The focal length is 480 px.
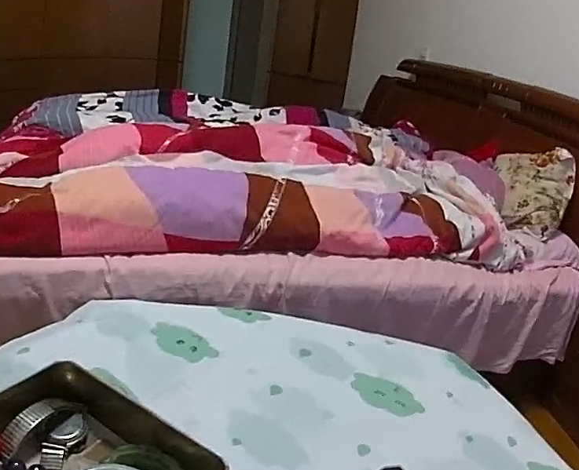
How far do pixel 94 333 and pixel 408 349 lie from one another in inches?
12.59

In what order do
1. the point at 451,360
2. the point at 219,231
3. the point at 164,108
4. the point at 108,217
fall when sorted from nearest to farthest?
the point at 451,360 < the point at 108,217 < the point at 219,231 < the point at 164,108

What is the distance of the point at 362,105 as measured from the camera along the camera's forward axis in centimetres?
355.9

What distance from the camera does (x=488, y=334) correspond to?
50.15 inches

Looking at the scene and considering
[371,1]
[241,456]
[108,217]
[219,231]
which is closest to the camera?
[241,456]

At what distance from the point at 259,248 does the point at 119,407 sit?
2.462ft

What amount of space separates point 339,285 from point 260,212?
0.765 ft

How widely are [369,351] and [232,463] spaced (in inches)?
8.26

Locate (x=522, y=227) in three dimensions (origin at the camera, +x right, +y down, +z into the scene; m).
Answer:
(0.829, -0.067, 1.574)

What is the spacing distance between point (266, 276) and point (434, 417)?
62.7cm

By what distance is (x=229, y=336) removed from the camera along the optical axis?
1.476 ft

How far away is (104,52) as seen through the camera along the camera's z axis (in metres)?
2.971

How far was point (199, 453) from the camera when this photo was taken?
0.869 ft

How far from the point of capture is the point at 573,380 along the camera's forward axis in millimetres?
1414

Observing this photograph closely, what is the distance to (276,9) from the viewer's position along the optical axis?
3215 mm

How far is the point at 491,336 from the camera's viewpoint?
4.209ft

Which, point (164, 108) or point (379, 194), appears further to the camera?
point (164, 108)

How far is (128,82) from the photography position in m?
3.124

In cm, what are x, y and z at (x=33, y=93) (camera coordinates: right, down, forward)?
(-165.1, -104.7, 286.0)

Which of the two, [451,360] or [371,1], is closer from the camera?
[451,360]

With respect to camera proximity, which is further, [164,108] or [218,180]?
[164,108]

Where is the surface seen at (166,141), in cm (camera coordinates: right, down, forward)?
(-30.7, -24.9, 121.0)

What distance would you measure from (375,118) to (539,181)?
1.384 metres
